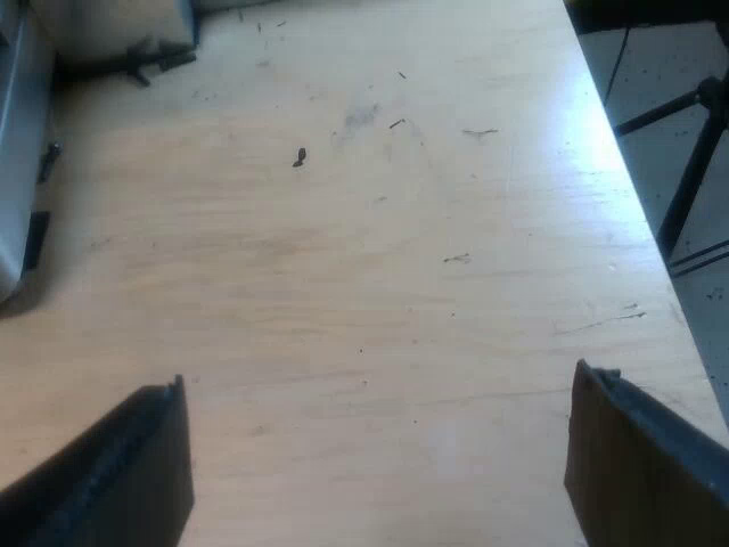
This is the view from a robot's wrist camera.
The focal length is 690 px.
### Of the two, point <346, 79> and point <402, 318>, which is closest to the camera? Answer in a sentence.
It looks like point <402, 318> is nearer.

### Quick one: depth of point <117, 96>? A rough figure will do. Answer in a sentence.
It's about 0.42 meters away.

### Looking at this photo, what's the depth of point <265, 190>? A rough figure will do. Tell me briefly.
Looks like 0.37 meters.

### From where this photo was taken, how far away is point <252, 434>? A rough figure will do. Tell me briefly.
Approximately 0.30 meters.

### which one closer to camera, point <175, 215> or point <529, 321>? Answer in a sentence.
That would be point <529, 321>.

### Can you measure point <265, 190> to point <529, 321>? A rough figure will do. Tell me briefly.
Best guess: 0.16 meters.

